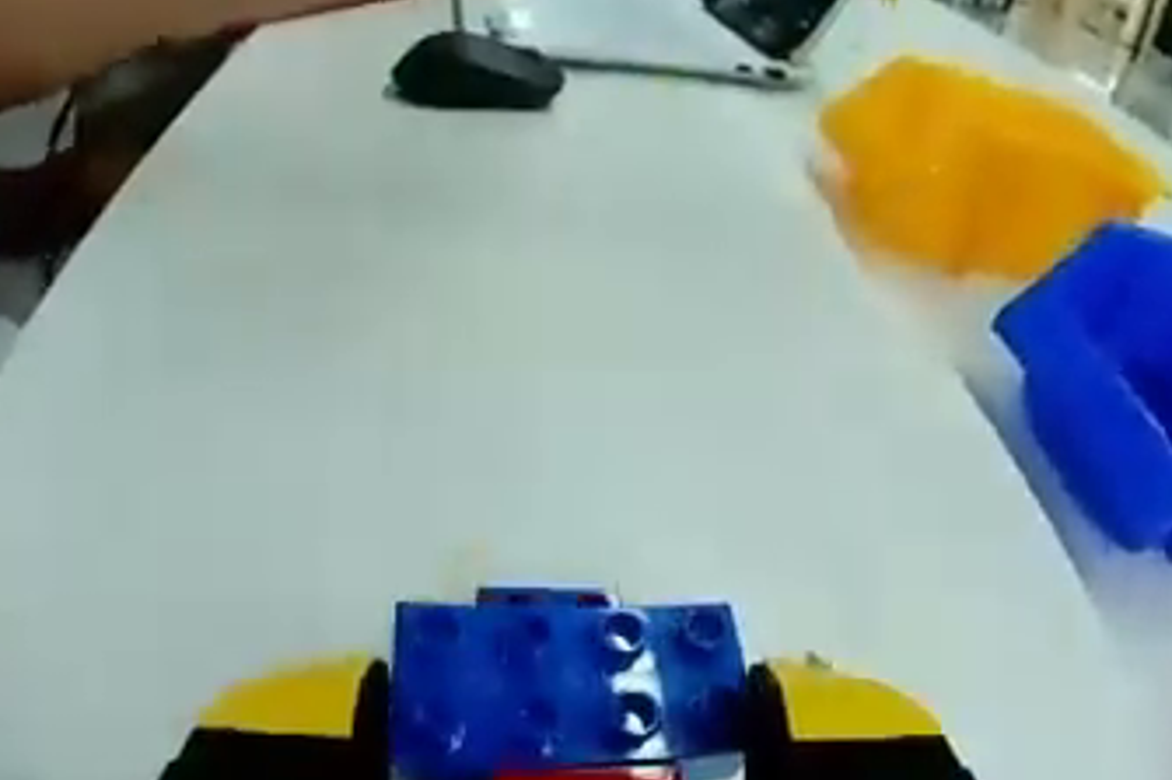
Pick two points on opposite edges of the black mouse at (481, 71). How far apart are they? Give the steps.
Physical size ≈ 9.8 cm
Endpoints: (393, 67), (561, 75)
Size in pixels = √((561 - 393)² + (75 - 67)²) = 168 px
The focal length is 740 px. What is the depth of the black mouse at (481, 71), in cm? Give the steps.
Distance from the camera = focal length · physical size / size in pixels = 740 · 9.8 / 168 = 43.2 cm
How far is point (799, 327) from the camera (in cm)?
28.1
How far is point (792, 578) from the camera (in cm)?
18.6
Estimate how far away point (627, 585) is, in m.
0.179
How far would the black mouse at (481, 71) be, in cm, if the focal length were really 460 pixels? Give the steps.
Distance from the camera = focal length · physical size / size in pixels = 460 · 9.8 / 168 = 26.8 cm
